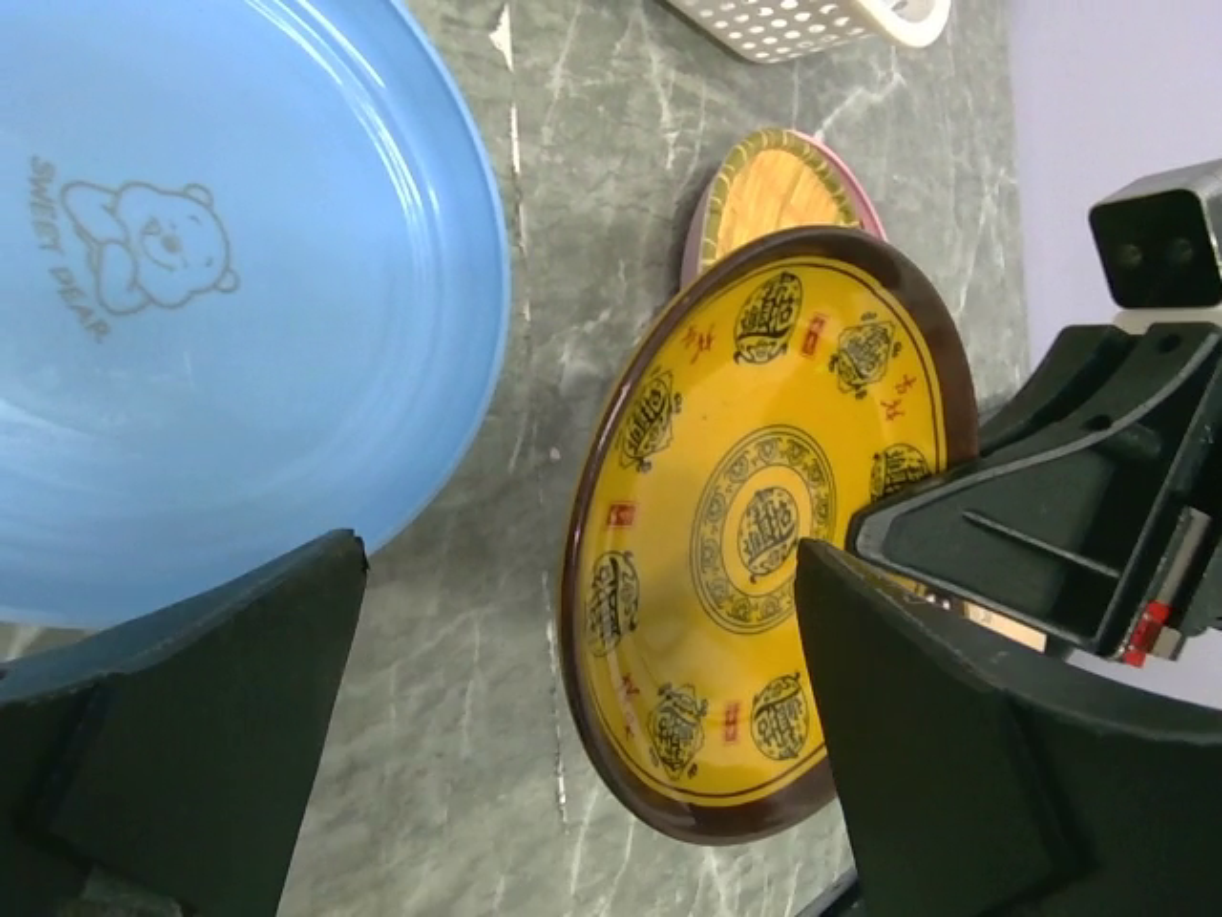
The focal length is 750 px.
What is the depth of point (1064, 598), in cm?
22.5
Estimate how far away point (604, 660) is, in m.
0.163
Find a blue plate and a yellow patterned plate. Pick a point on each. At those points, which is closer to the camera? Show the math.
Blue plate: at (256, 253), depth ≈ 21.5 cm
Yellow patterned plate: at (799, 383), depth ≈ 19.4 cm
Depths: 19.4 < 21.5
Answer: yellow patterned plate
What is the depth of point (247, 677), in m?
0.101
